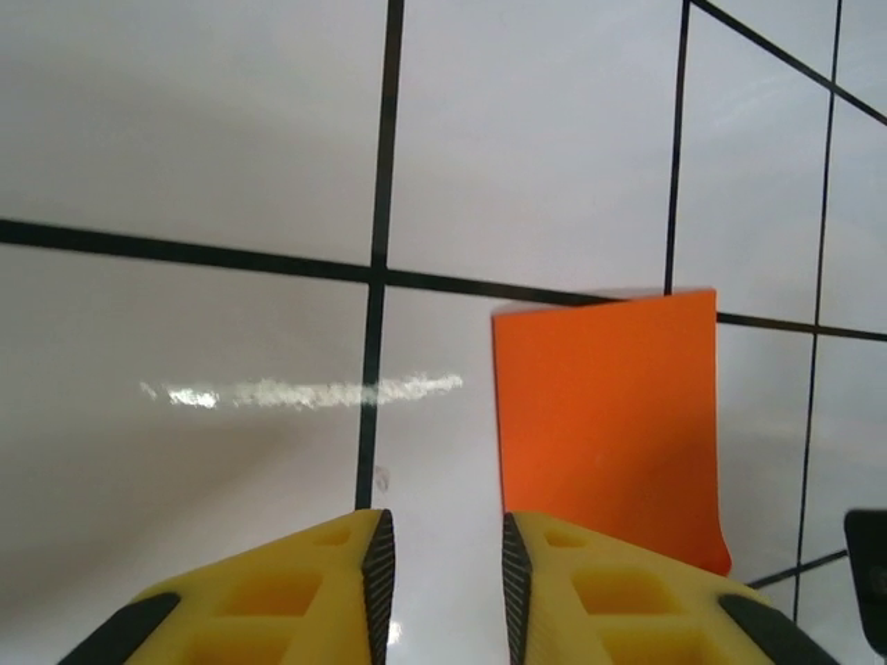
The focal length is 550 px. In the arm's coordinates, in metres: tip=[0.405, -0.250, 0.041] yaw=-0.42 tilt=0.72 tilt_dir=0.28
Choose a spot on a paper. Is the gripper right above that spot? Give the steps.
Paper: pixel (611, 414)
Going straight down, the gripper lands at: (369, 490)
Gap right in the image ~ 0.077 m
Gap up in the image ~ 0.009 m
Image right, in the arm's axes = (cos(yaw), sin(yaw)) = (cos(-0.42), sin(-0.42)) = (0.913, -0.408)
Image up, in the arm's axes = (-sin(yaw), cos(yaw)) = (0.408, 0.913)
Move = gap right * image right + gap up * image up = 0.077 * (0.913, -0.408) + 0.009 * (0.408, 0.913) = (0.074, -0.023) m
Target = tip + move = (0.405, -0.250) + (0.074, -0.023) = (0.479, -0.273) m
Length of the move = sqrt(0.074**2 + (-0.023)**2) = 0.077 m
Lined up (within 0.02 m)? 0.077 >= 0.02, so no
